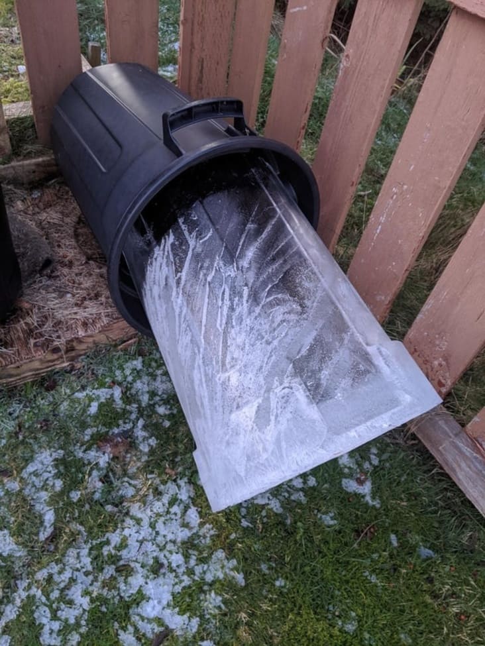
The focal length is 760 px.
Is pixel (x=273, y=510) nearer the camera than pixel (x=307, y=315) is? True or false? -> False
Give the depth of the trash can handle located at (x=203, y=115) relative to the camera. Answer in feet. Tell me briefly. -> Around 5.3 feet.
Estimate the real-world distance between the black plastic pot located at (x=151, y=156) and the trash can handle located at (x=203, y=115). Answer in feet. Tell me briefly. -> That's roughly 0.5 feet.
How far is pixel (x=177, y=525) from pixel (x=273, y=510) (feet)? Tell me briefly. -> About 0.7 feet, straight-line.
Work out how far the black plastic pot located at (x=151, y=156) is from the camera's viewpoint. Answer in feet. Tell me briefly. -> 5.4 feet from the camera.
